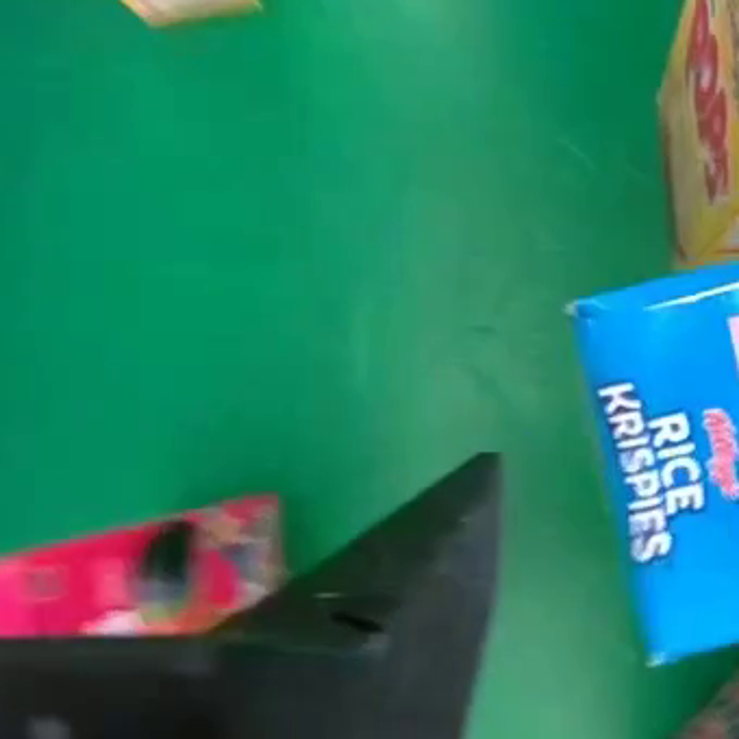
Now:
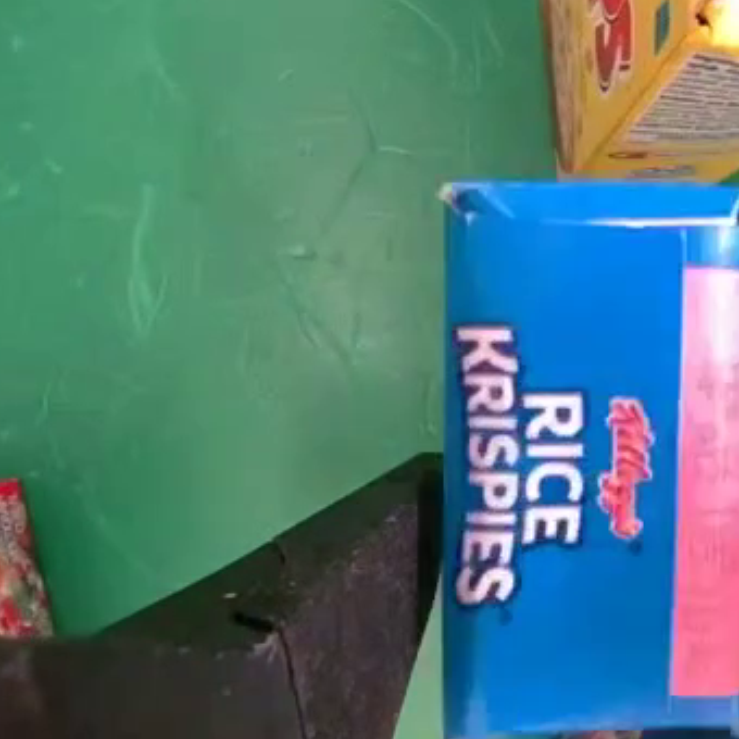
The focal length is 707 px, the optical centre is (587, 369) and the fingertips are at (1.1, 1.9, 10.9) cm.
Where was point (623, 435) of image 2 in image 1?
[717, 432]
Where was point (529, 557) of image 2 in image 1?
[675, 523]
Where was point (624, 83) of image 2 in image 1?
[725, 204]
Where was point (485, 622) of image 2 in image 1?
[656, 572]
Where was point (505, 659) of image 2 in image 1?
[674, 596]
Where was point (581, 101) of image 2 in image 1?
[693, 211]
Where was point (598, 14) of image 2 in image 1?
[706, 154]
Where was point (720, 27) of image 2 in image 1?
out of view
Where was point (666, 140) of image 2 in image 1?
out of view
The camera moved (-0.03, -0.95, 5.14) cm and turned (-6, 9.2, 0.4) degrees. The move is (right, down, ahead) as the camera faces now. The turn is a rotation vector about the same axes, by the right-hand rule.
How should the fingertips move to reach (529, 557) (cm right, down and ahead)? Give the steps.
Match in image 1: (675, 523)
Lens distortion: small
Corrected for the turn = (675, 523) rotated by (6, -9.2, -0.4) degrees = (561, 446)
Disparity in y = 446 − 557 = -111 px
Pixels from centre = 446 − 369 = 77 px
Depth = (focal length × move down − pixels from centre × move ahead) ÷ disparity = (707 × (-0.95) − 77 × 5.14) ÷ (-111) = (-671.65 − 395.78) ÷ (-111) = -1067.43 ÷ (-111) = 9.6 cm
Right of the camera = (x − centre x) × depth ÷ focal length = (529 − 587) × 9.6 ÷ 707 = -0.8 cm
Down from the camera = (y − centre y) × depth ÷ focal length = (557 − 369) × 9.6 ÷ 707 = 2.6 cm
Offset = (right, down, depth) − fingertips = (-0.8, 2.6, 9.6) − (1.1, 1.9, 10.9) = (-1.9, 0.7, -1.3) cm
Between the fingers? yes
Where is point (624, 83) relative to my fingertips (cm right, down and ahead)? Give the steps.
Match in image 1: (725, 204)
Lens distortion: small
Corrected for the turn = (725, 204) rotated by (6, -9.2, -0.4) degrees = (611, 127)
Disparity in y = 127 − 83 = 44 px
Pixels from centre = 127 − 369 = -242 px
Depth = (focal length × move down − pixels from centre × move ahead) ÷ disparity = (707 × (-0.95) − (-242) × 5.14) ÷ 44 = (-671.65 − (-1243.88)) ÷ 44 = 572.23 ÷ 44 = 13.0 cm
Right of the camera = (x − centre x) × depth ÷ focal length = (624 − 587) × 13.0 ÷ 707 = 0.7 cm
Down from the camera = (y − centre y) × depth ÷ focal length = (83 − 369) × 13.0 ÷ 707 = -5.3 cm
Offset = (right, down, depth) − fingertips = (0.7, -5.3, 13.0) − (1.1, 1.9, 10.9) = (-0.4, -7.2, 2.1) cm
Between the fingers? no
